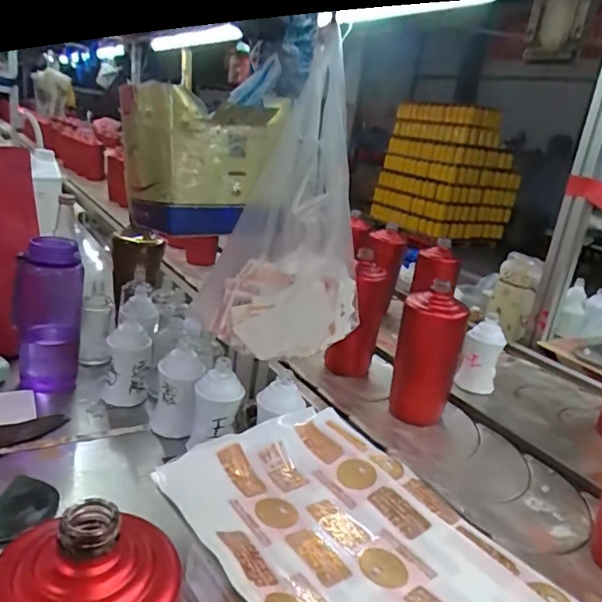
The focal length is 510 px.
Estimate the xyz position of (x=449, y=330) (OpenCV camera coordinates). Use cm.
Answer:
(19.3, 3.9, 66.4)

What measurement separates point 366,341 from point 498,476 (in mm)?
283

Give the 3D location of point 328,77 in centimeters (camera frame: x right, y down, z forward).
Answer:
(2.8, -22.7, 52.1)

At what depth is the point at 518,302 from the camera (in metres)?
1.09

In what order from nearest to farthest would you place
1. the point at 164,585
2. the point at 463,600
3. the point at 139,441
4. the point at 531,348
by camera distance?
the point at 164,585
the point at 463,600
the point at 139,441
the point at 531,348

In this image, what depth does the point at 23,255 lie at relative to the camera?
0.61 m

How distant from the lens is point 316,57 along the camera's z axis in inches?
20.11

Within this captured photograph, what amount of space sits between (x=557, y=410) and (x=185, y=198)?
668 millimetres

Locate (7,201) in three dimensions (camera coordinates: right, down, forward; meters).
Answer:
(-0.357, -0.122, 0.624)

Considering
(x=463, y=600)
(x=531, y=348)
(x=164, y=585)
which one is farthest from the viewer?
(x=531, y=348)

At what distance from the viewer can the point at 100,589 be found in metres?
0.22

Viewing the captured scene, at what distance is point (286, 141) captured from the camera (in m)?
0.52

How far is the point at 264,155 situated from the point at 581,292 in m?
0.99

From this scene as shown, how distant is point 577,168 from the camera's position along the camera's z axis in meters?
0.94

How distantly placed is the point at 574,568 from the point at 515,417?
31.8 centimetres

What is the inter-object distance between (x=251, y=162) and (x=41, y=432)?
38.6 centimetres

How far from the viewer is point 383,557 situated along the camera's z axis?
42.9 centimetres

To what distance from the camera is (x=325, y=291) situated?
22.02 inches

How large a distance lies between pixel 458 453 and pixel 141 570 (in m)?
0.51

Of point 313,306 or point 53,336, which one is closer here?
point 313,306

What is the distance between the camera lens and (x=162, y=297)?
0.81 m

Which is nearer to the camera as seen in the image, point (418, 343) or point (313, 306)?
point (313, 306)

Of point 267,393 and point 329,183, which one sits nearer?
point 329,183
